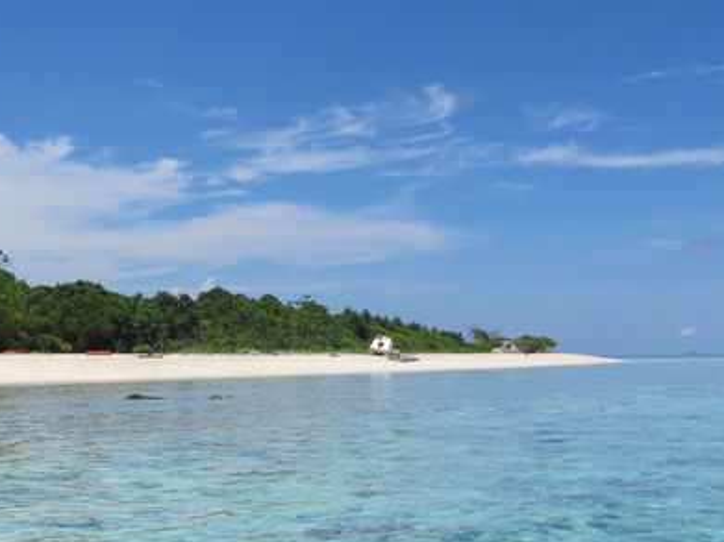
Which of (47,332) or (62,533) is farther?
(47,332)

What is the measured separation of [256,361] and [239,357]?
17.7 feet

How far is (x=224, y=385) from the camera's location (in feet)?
154

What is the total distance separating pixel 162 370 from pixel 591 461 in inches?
1921

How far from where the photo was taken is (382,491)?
36.4 feet

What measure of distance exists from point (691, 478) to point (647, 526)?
3.93 metres

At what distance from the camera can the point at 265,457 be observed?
14.7m

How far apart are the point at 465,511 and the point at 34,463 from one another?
25.3ft

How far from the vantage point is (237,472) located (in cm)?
1285

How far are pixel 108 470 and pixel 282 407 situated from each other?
15.9m

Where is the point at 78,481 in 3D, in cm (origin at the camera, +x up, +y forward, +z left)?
(-299, 1184, 401)

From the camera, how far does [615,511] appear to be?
32.0 ft

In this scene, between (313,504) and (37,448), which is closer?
(313,504)

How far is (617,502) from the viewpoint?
10.4m

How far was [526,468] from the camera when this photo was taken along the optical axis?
13379mm

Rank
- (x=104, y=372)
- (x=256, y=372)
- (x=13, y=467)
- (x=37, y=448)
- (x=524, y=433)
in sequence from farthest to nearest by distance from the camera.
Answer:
(x=256, y=372) > (x=104, y=372) > (x=524, y=433) > (x=37, y=448) > (x=13, y=467)

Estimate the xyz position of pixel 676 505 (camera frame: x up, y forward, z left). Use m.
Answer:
(-2.81, 10.14, -3.74)

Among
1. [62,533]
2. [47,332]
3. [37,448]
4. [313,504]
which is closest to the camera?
[62,533]

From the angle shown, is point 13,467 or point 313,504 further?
point 13,467

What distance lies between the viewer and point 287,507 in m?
9.87

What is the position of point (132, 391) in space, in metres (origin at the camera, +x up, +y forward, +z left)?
(-5.78, 40.34, 10.95)

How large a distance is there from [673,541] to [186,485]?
6.41 metres

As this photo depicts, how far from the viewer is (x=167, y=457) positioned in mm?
14746
